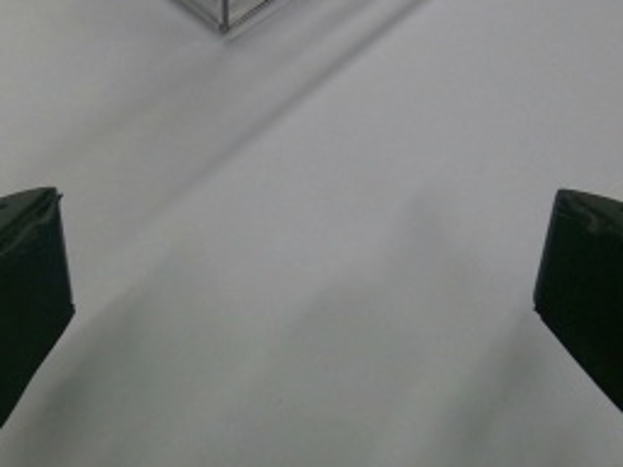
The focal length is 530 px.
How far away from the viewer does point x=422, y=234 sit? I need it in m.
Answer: Its depth is about 0.133 m.
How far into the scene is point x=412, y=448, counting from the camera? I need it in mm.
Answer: Close to 111 mm.
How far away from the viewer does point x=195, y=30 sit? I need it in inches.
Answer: About 6.1 in.
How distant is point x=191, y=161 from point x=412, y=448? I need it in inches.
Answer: About 3.3 in apart.
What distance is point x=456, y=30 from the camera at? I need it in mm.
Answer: Roughly 168 mm from the viewpoint.
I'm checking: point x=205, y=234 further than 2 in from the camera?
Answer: Yep
